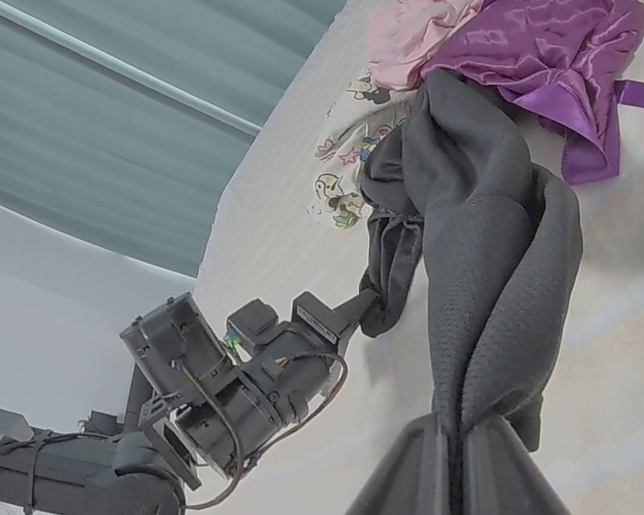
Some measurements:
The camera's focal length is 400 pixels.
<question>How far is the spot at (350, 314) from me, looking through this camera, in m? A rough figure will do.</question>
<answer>That's 0.36 m.</answer>
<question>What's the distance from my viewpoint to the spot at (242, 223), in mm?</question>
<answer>The depth is 1242 mm.</answer>
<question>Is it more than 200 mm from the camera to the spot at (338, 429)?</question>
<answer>yes</answer>
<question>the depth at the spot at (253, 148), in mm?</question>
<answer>Around 1614 mm.</answer>
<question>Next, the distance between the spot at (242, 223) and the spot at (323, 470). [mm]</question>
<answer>Around 916 mm.</answer>
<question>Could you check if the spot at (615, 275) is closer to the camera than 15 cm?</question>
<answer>no</answer>
